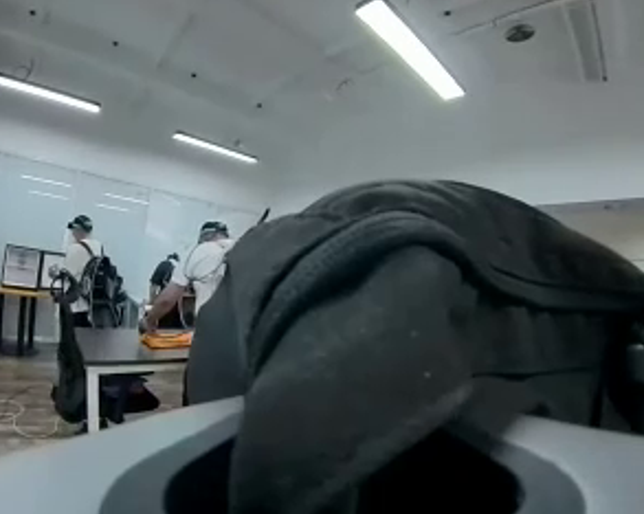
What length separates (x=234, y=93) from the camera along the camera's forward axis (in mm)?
4195

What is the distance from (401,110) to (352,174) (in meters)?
1.134

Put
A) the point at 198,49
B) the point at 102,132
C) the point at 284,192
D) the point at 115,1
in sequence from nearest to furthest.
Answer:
the point at 115,1 → the point at 198,49 → the point at 102,132 → the point at 284,192

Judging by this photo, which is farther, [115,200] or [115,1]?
[115,200]

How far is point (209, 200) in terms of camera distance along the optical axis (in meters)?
5.181

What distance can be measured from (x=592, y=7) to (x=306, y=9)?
246.7 cm

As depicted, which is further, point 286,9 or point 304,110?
point 304,110

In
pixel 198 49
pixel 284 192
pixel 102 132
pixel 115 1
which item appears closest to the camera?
pixel 115 1

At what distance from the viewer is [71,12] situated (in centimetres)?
245.6

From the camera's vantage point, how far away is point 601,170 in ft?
8.007

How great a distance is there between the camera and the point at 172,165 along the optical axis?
4688mm

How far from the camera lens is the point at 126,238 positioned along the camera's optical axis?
434.6 cm

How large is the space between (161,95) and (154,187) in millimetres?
1327

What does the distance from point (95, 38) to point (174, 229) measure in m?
2.820

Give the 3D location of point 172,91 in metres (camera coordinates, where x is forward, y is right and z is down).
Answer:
(3.933, -2.030, -2.193)

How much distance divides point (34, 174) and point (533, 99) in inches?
236.93

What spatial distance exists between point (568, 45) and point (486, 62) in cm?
83.6

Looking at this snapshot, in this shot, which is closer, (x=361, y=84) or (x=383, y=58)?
(x=383, y=58)

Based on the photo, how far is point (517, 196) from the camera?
118.76 inches

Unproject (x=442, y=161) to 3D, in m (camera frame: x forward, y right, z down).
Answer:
(3.670, 1.433, -1.131)

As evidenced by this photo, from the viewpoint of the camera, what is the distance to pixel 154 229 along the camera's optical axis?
15.150 feet

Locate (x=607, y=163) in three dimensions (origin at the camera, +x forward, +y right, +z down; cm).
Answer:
(239.8, 265.8, -83.3)

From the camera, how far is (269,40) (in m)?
3.111
